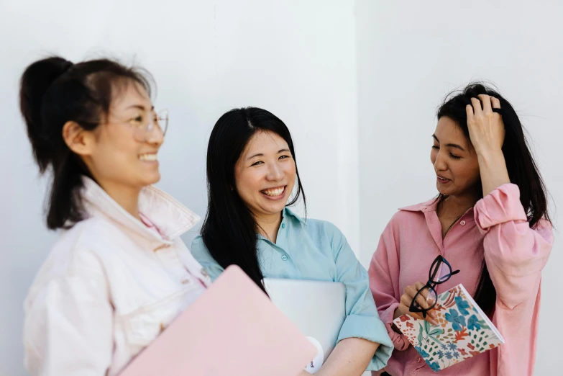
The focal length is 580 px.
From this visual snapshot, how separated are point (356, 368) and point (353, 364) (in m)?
0.01

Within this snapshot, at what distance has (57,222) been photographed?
3.47ft

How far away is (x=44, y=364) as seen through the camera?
933 mm

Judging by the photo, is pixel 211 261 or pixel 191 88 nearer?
pixel 211 261

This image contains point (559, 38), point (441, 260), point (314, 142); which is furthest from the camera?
point (314, 142)

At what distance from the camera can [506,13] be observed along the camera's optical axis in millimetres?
2232

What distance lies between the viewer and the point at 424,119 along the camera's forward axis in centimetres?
252

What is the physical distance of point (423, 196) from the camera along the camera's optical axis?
2.51 meters

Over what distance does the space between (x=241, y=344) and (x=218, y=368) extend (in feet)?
0.20

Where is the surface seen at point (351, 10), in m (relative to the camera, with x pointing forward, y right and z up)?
(2.78, 0.33, 0.85)

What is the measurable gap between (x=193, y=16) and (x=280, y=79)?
480mm

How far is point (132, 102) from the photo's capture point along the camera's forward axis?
1.07m

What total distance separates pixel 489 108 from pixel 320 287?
648 mm

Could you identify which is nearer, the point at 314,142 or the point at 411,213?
the point at 411,213

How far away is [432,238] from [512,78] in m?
0.94

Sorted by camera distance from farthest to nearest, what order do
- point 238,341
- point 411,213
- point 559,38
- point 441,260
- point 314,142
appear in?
point 314,142
point 559,38
point 411,213
point 441,260
point 238,341

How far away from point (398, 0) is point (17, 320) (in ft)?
6.69

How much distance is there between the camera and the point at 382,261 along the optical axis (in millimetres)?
1751

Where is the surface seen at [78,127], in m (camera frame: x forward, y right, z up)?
(1.04, -0.37, 0.11)

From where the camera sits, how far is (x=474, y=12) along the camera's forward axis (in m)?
2.33

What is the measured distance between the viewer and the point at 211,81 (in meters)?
2.06

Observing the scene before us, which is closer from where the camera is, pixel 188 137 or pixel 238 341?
pixel 238 341

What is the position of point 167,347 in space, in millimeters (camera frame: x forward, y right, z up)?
(1007, -199, -277)
